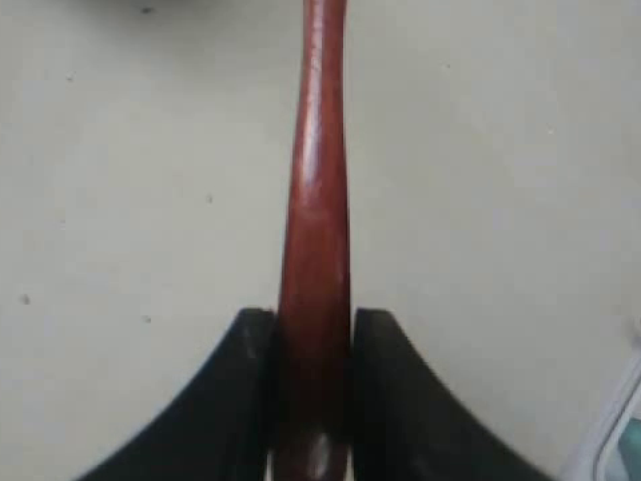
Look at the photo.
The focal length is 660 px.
> Find the depth of the spot at pixel (419, 429).
a) 0.008 metres
b) 0.080 metres
c) 0.037 metres
d) 0.017 metres
b
> Could you work out the distance between the spot at pixel (104, 321) and the spot at pixel (35, 243)?
a) 0.043 metres
b) 0.074 metres
a
> Could you figure out which of the spot at pixel (35, 243) and the spot at pixel (598, 87) is farther away?
a) the spot at pixel (598, 87)
b) the spot at pixel (35, 243)
a
> How far into the scene is the spot at pixel (54, 250), counting from the camera?
a) 0.248 metres
b) 0.134 metres
a
